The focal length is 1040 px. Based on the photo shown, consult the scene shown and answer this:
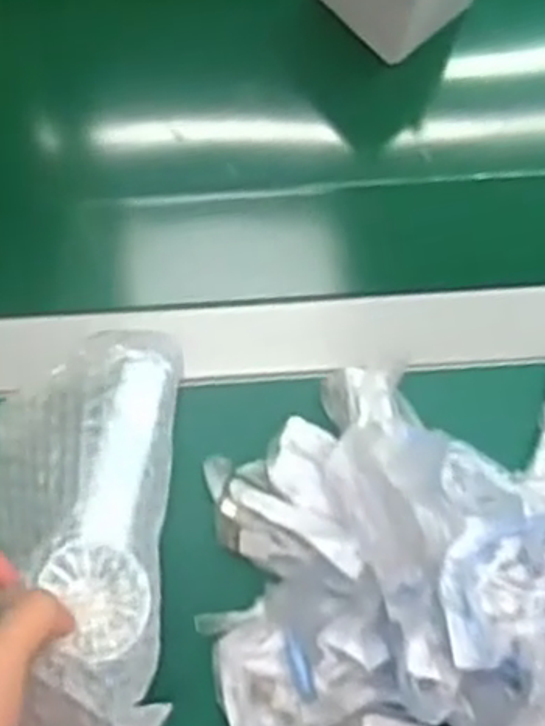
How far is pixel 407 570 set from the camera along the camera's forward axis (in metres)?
0.492

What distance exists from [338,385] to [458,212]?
971 millimetres

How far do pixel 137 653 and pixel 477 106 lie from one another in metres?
0.532

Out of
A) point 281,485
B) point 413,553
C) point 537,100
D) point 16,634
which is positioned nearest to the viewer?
point 16,634

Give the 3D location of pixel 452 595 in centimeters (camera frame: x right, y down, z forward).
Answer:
(8.4, 10.7, 52.1)

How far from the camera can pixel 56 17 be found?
0.934 meters

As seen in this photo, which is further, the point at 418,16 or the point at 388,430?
the point at 418,16

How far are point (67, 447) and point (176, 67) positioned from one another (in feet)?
1.896

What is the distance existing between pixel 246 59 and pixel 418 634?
0.619 m

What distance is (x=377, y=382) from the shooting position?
1.754 ft

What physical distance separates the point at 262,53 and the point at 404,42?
1.286 ft

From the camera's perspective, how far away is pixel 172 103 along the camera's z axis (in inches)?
39.72

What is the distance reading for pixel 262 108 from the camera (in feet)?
3.289

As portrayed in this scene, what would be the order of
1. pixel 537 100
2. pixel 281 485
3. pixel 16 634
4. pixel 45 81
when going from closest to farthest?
pixel 16 634 < pixel 281 485 < pixel 537 100 < pixel 45 81

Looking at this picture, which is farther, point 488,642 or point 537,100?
point 537,100

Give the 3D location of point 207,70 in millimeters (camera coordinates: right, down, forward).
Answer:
(-62, -282, 981)

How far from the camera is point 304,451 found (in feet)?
1.787

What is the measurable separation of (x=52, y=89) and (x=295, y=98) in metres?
0.239

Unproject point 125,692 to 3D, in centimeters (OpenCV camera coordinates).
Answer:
(-6.2, 13.6, 46.4)

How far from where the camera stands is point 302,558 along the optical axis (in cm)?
54.3

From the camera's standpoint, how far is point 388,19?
0.578m

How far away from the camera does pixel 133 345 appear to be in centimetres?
54.0

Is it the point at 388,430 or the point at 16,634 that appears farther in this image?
the point at 388,430
